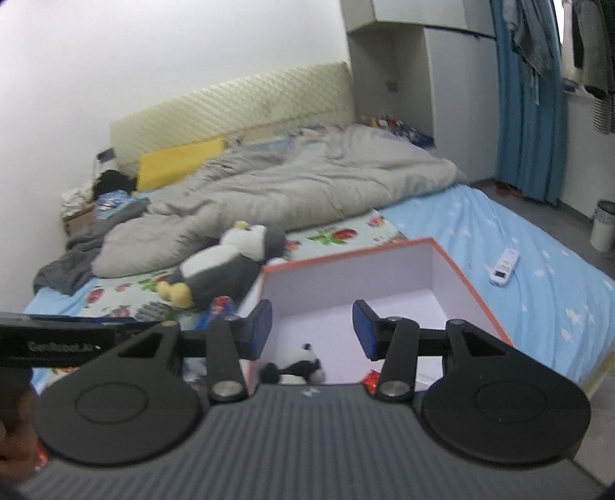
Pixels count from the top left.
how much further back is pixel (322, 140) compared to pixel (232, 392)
approximately 3.9 feet
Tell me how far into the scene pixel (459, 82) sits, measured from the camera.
approximately 5.3 feet
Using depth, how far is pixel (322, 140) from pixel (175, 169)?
approximately 3.2 feet
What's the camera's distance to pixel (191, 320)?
approximately 1.8 feet
